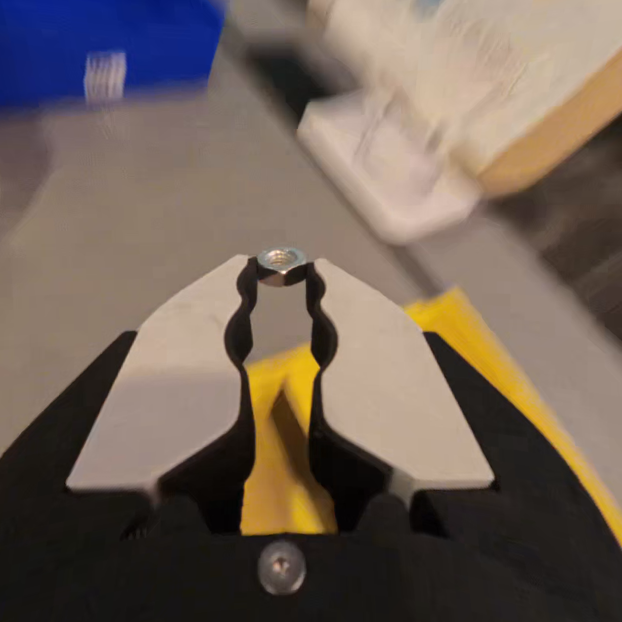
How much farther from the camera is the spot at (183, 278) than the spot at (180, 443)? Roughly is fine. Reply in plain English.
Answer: About 29 cm further away.
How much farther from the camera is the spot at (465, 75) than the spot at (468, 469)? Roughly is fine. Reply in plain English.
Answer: About 27 cm further away.
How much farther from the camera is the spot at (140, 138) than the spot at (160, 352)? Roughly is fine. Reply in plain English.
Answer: About 34 cm further away.
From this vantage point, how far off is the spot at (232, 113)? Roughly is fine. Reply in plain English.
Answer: Depth: 49 cm.
